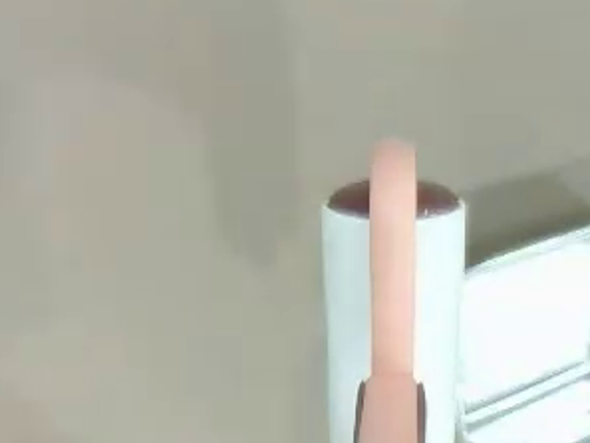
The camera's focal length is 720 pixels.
* **the surface at (58, 295) depth from viewpoint:** 13.6 in.
* **depth order the surface at (364, 416) vs the surface at (447, 233) - farther:** The surface at (447, 233).
* **estimated depth of the surface at (513, 394):** 16.9 in.
* **depth of the surface at (203, 398):** 14.8 in.
